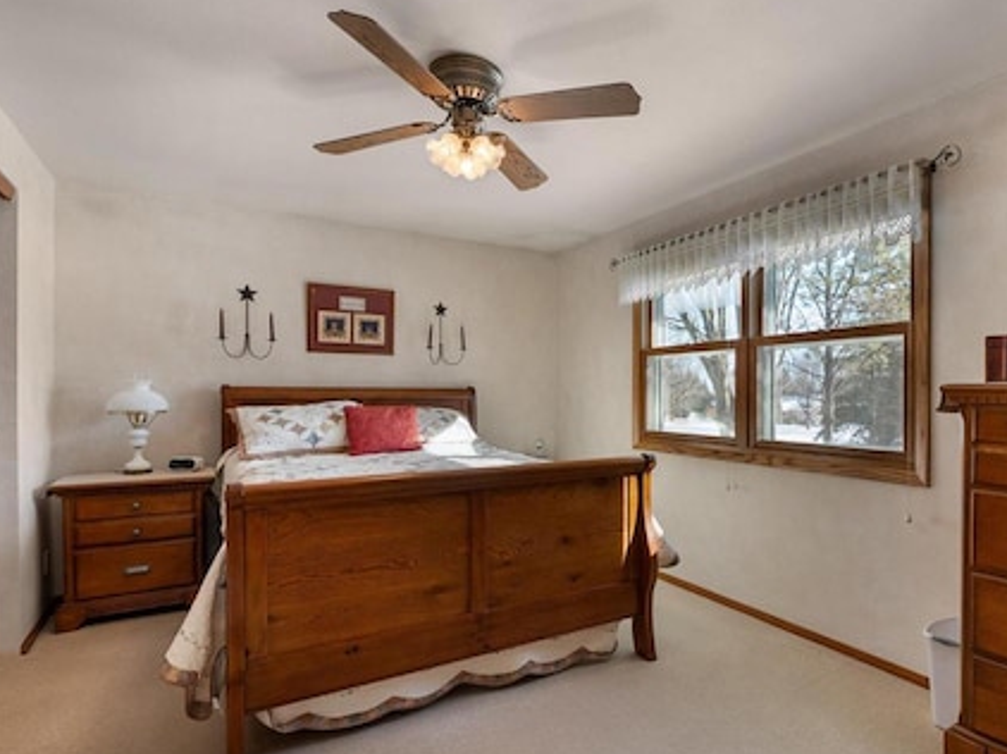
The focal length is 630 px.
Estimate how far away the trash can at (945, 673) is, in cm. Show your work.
Endpoints: (942, 618), (944, 729)
Real size ~ 37.8 cm
Apparent size = sqrt((944 - 942)**2 + (729 - 618)**2) = 111 px
Depth = focal length * real size / apparent size = 630 * 37.8 / 111 = 214.5 cm
